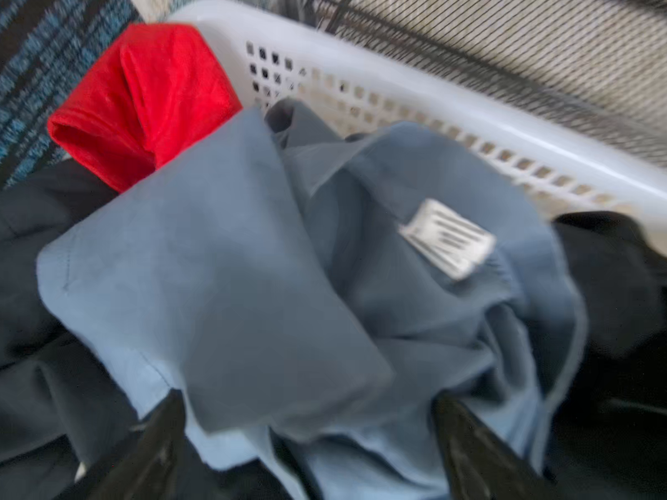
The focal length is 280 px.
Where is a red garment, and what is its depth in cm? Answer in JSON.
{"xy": [141, 99], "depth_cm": 17.8}
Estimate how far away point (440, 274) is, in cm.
9.6
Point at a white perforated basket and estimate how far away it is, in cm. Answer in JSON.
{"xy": [422, 108], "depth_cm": 15.9}
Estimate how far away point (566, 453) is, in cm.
10.8
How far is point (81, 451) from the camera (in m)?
0.12
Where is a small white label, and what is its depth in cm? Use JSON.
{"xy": [448, 238], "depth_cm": 9.2}
